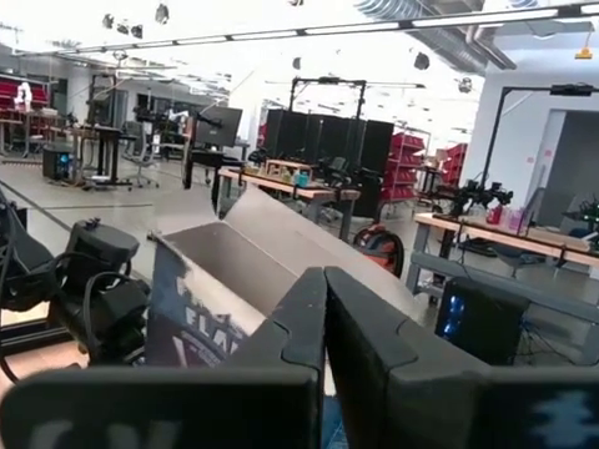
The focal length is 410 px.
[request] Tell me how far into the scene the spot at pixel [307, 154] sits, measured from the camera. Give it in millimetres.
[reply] 4877mm
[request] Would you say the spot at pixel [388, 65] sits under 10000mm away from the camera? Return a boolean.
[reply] True
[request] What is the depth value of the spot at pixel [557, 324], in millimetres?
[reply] 2883mm
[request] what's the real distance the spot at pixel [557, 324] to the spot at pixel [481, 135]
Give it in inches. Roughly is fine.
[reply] 136in
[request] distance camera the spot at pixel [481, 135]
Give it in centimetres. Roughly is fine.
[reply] 567cm
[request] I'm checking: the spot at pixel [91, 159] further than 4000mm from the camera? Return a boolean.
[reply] True
